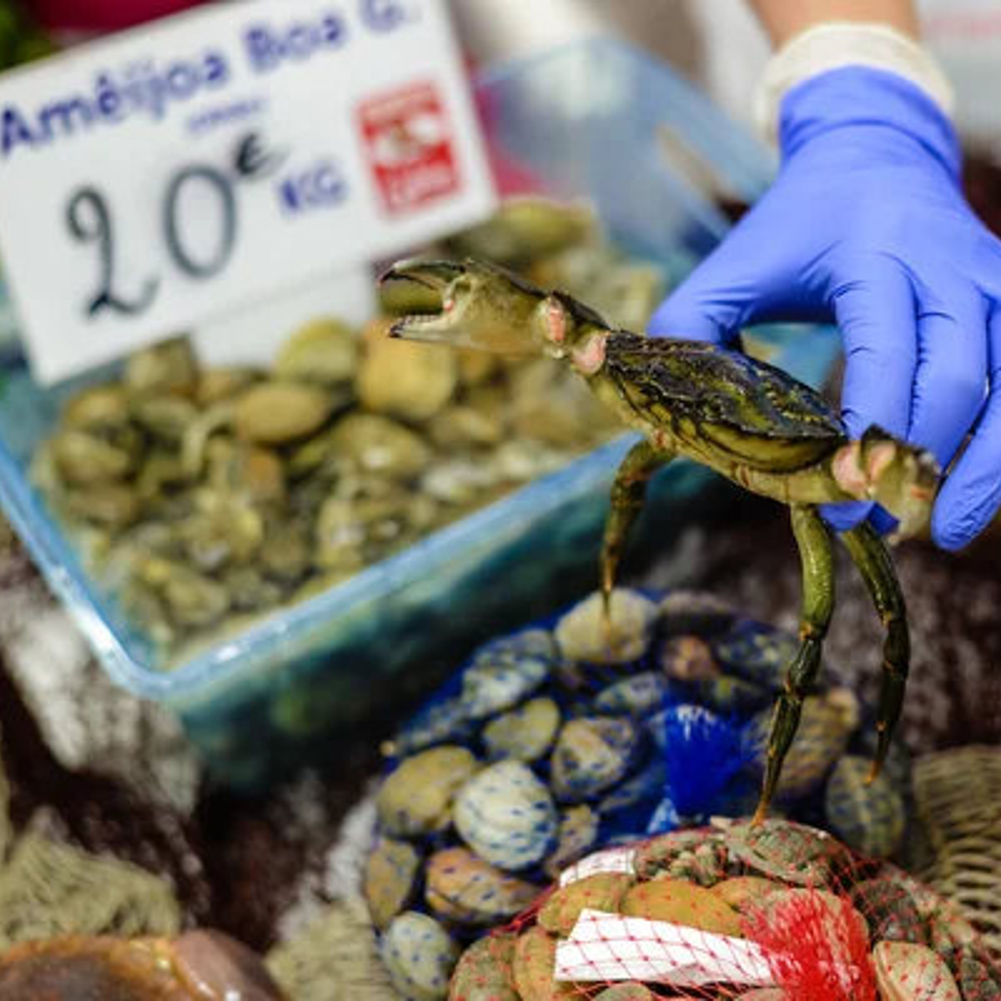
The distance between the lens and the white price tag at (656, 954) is 69.1 cm.
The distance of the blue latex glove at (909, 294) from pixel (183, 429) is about 38.6 cm.
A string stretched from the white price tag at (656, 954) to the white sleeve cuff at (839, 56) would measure 39.4 cm.
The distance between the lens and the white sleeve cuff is 90.3 cm.
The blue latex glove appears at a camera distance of 78.4 cm.
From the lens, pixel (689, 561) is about 100.9 cm away.
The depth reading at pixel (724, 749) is 77.0 cm.
